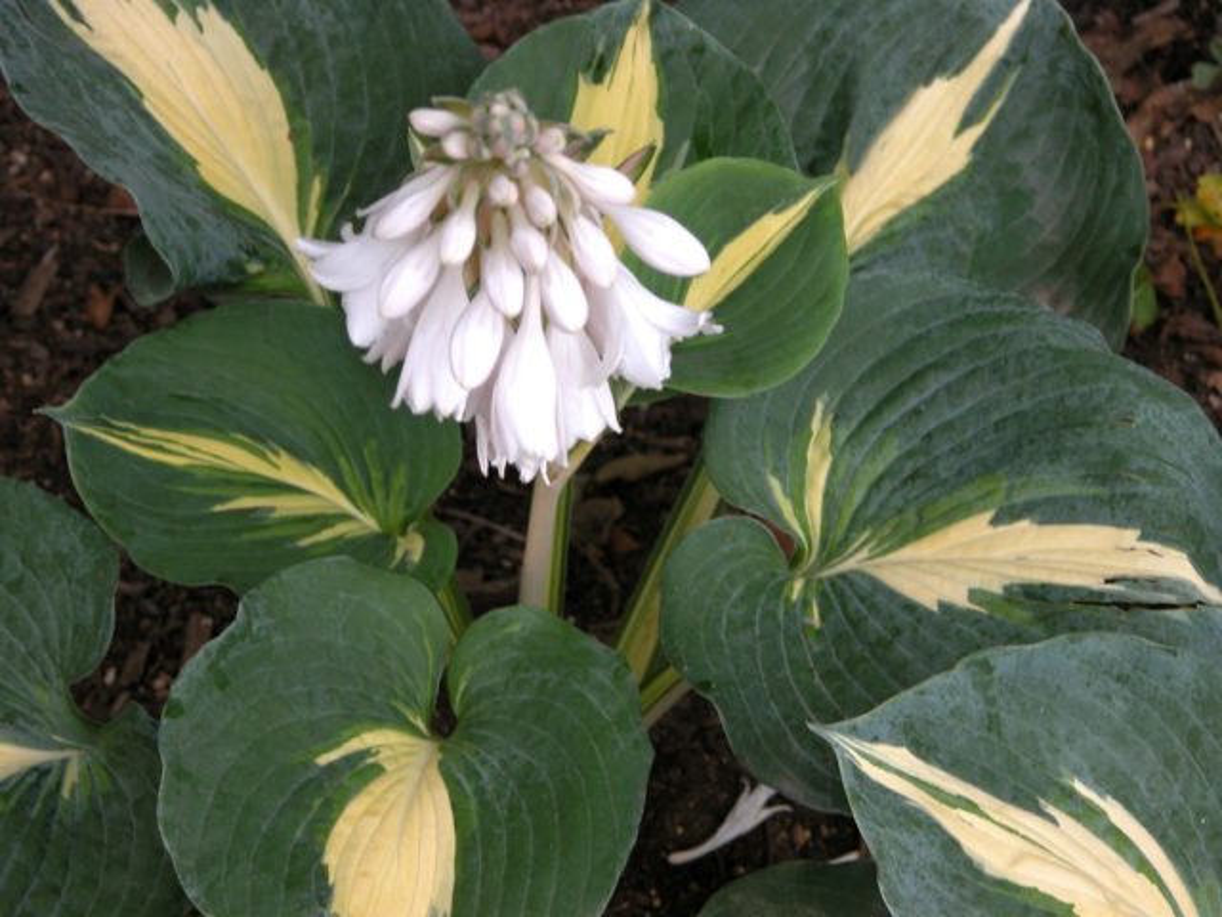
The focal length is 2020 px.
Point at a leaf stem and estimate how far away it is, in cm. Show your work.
Location: (652, 581)
Edge pixels: (629, 665), (703, 463)
Size in pixels = √((703 − 629)² + (665 − 463)²) = 215 px
Physical size ≈ 8.0 cm
Depth = focal length × physical size ÷ size in pixels = 2020 × 8.0 ÷ 215 = 75.2 cm
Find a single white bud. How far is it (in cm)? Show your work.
Location: (527, 396)
Edge pixels: (526, 478), (529, 277)
Size in pixels = √((529 − 526)² + (478 − 277)²) = 201 px
Physical size ≈ 5.3 cm
Depth = focal length × physical size ÷ size in pixels = 2020 × 5.3 ÷ 201 = 53.3 cm
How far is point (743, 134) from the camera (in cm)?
66.0
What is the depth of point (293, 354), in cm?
65.1
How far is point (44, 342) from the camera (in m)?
0.85
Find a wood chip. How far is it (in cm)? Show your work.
Location: (636, 467)
Edge pixels: (594, 474), (686, 457)
Size in pixels = √((686 − 594)² + (474 − 457)²) = 94 px
Physical size ≈ 3.9 cm
Depth = focal length × physical size ÷ size in pixels = 2020 × 3.9 ÷ 94 = 83.8 cm
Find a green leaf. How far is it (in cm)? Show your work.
Location: (258, 451)
Edge pixels: (52, 413), (449, 478)
Size in pixels = √((449 − 52)² + (478 − 413)²) = 402 px
Physical size ≈ 13.0 cm
Depth = focal length × physical size ÷ size in pixels = 2020 × 13.0 ÷ 402 = 65.3 cm
